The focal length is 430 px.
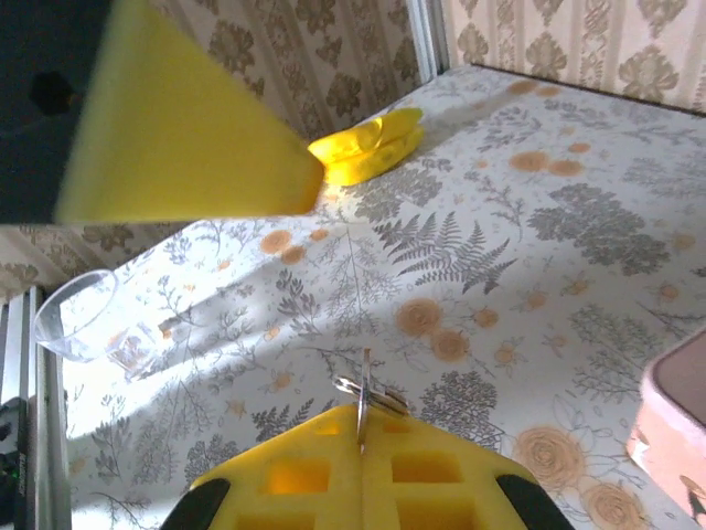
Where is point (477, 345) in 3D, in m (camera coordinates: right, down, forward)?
(0.096, 0.064, 0.343)

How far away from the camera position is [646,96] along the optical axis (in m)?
0.507

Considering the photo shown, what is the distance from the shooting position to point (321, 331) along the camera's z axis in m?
0.398

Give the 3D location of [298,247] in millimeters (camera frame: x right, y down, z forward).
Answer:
(-66, -19, 494)

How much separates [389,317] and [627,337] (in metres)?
0.184

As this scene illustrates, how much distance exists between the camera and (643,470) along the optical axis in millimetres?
253

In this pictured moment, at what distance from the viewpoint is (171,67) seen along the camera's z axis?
0.200 feet

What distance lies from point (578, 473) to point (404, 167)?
0.388 m

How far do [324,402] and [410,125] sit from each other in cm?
35.7

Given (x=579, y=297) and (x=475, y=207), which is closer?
(x=579, y=297)

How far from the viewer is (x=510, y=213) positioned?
0.435 meters

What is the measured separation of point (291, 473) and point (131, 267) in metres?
0.573

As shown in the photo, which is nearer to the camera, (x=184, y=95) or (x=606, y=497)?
(x=184, y=95)

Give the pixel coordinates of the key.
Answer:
(362, 398)

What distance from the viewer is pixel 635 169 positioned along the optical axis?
1.403 ft

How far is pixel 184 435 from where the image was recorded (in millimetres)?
363

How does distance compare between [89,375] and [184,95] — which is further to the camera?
[89,375]

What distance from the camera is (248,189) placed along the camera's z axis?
0.251ft
